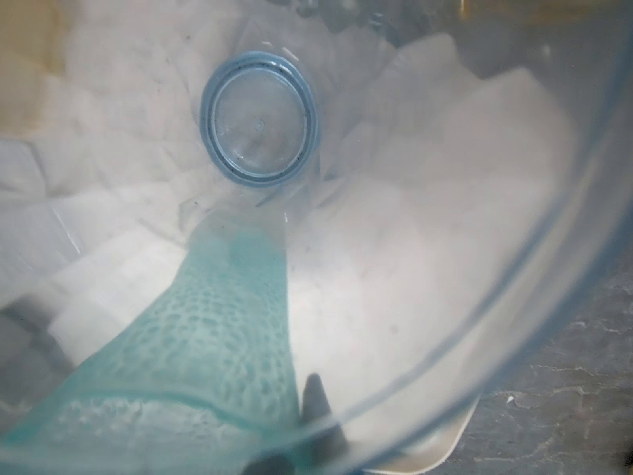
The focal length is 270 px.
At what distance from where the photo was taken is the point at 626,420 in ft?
0.837

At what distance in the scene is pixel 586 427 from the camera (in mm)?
253

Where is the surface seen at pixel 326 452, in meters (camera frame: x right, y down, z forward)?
(0.002, 0.047, 0.062)

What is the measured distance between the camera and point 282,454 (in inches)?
2.41

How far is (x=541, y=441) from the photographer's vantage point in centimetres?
25.4

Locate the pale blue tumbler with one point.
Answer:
[258, 120]

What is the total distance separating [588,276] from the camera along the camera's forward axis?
7.95 inches

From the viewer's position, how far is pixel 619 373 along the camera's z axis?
236 millimetres

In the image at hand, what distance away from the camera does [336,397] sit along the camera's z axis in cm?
20.0

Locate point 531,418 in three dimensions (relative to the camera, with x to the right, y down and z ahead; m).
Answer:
(0.193, 0.152, 0.243)

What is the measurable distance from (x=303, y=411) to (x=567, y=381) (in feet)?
0.911

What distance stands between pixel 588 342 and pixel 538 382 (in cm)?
4.9

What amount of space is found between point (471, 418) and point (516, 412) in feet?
0.136

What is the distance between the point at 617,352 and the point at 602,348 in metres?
0.016

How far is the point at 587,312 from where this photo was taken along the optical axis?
212mm
